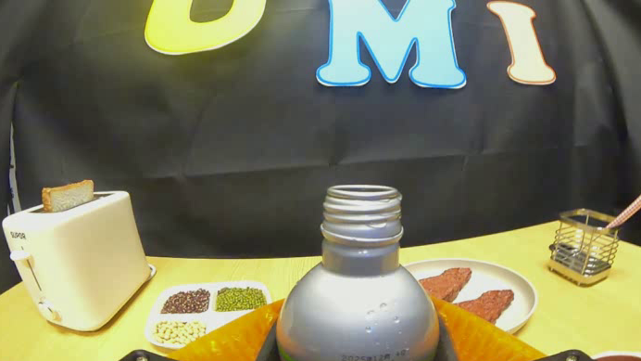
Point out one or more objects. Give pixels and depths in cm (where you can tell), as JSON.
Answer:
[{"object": "white plate", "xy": [524, 303], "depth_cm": 25.6}, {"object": "silver bottle", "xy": [358, 320], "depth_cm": 8.9}, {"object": "cream toaster", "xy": [77, 258]}, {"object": "orange ribbed mat", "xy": [226, 346], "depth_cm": 9.6}, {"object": "wire holder", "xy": [581, 245]}]

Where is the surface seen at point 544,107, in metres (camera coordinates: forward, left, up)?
(0.613, -0.573, 0.225)

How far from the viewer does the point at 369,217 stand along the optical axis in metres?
0.097

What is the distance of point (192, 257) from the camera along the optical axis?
22.68 inches

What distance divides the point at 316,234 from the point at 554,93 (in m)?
0.751

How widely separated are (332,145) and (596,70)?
867 millimetres

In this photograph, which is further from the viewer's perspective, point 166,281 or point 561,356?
point 166,281

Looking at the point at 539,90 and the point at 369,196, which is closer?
the point at 369,196

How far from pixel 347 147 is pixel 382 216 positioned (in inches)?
19.25

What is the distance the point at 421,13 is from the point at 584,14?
0.659m

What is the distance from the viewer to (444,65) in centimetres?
58.1

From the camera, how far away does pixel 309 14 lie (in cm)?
54.7

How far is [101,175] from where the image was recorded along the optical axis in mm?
543

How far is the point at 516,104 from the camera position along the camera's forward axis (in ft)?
1.982

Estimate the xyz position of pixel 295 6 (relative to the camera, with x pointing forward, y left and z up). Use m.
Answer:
(0.543, 0.067, 0.420)

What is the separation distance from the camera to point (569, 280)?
10.96 inches

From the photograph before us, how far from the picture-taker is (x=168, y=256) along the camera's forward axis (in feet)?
1.885
